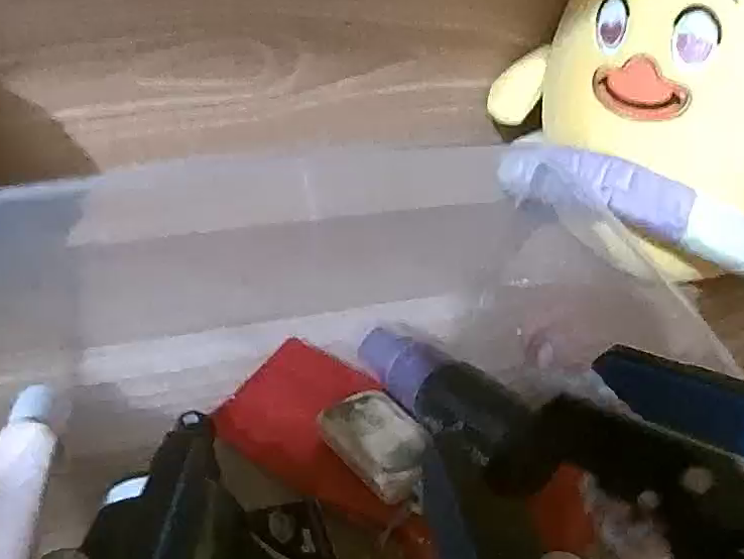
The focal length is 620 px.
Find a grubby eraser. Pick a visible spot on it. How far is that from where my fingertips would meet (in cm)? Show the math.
Where the fingertips would meet: at (313, 453), depth ≈ 13.1 cm
Grubby eraser: at (375, 447), depth ≈ 18.5 cm
Forward = object depth - fingertip depth = 18.5 - 13.1 = 5.4 cm
Right of the fingertips ≈ 1.9 cm
Down from the fingertips ≈ 1.3 cm
Straight-line distance = √(forward² + right² + down²) = √(5.4² + 1.9² + 1.3²) = 5.9 cm
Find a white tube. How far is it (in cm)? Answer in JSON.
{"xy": [12, 487], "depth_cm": 13.9}
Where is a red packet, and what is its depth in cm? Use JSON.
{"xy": [296, 417], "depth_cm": 20.8}
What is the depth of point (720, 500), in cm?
9.6
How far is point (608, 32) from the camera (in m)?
0.245
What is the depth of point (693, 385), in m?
0.132
